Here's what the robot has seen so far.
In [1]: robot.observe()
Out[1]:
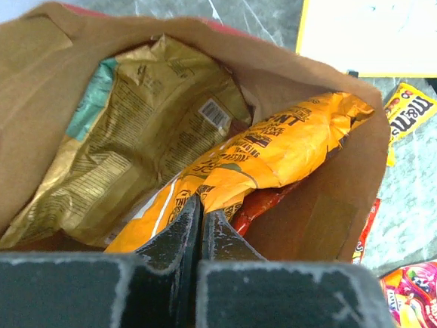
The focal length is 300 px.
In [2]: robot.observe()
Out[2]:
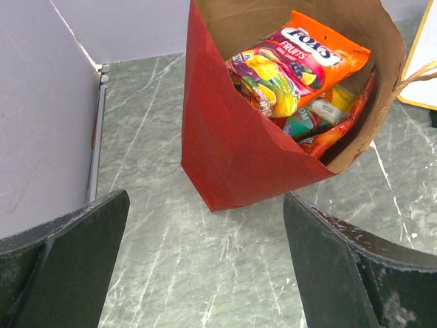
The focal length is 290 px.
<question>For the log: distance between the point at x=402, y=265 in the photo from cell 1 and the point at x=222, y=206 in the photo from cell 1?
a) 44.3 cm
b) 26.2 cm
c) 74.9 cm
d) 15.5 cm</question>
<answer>a</answer>
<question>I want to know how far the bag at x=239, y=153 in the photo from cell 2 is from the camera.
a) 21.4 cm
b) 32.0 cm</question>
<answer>b</answer>
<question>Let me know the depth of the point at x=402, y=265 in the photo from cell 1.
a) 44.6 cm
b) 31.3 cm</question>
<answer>a</answer>
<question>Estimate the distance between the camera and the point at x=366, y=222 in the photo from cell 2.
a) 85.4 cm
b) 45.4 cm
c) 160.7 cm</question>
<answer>b</answer>
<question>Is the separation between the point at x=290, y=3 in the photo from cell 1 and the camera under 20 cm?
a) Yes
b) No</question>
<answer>b</answer>
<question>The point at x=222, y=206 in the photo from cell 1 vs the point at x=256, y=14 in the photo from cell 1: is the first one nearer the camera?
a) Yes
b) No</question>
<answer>a</answer>
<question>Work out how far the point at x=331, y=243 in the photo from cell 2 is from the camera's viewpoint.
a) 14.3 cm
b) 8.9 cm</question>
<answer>b</answer>
